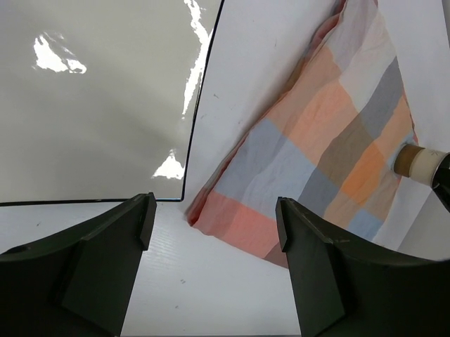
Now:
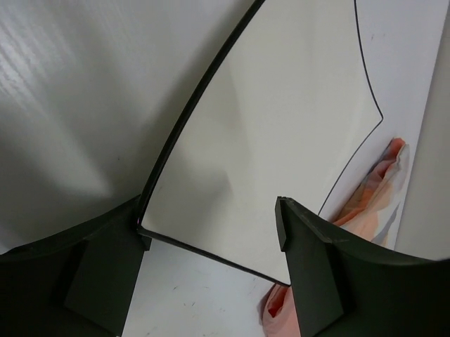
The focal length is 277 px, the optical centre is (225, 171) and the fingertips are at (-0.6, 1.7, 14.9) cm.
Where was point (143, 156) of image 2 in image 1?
out of view
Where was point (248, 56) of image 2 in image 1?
out of view
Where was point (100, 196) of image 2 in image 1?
out of view
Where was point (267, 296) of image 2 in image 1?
[190, 208]
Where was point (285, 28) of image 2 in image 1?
out of view
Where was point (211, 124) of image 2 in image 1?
out of view
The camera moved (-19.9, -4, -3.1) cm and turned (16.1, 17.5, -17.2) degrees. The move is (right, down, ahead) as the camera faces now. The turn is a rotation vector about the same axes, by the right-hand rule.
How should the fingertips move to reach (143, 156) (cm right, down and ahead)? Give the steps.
Match in image 1: out of view, so can't triangulate
Estimated depth ≈ 14.0 cm
Right of the camera = (x - centre x) · depth / focal length = (143 - 225) · 14.0 / 277 = -4.1 cm
Down from the camera = (y - centre y) · depth / focal length = (156 - 171) · 14.0 / 277 = -0.8 cm
Offset = (right, down, depth) - fingertips = (-4.1, -0.8, 14.0) - (-0.6, 1.7, 14.9) = (-3.5, -2.5, -0.9) cm
If I closed now, would that point be between the fingertips? no
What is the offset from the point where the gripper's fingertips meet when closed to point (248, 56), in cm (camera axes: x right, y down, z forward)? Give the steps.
Match in image 1: out of view, so can't triangulate
Estimated depth ≈ 16.8 cm
Right of the camera = (x - centre x) · depth / focal length = (248 - 225) · 16.8 / 277 = 1.4 cm
Down from the camera = (y - centre y) · depth / focal length = (56 - 171) · 16.8 / 277 = -7.0 cm
Offset = (right, down, depth) - fingertips = (1.4, -7.0, 16.8) - (-0.6, 1.7, 14.9) = (2.0, -8.7, 1.9) cm
If I closed now, would that point be between the fingertips? no
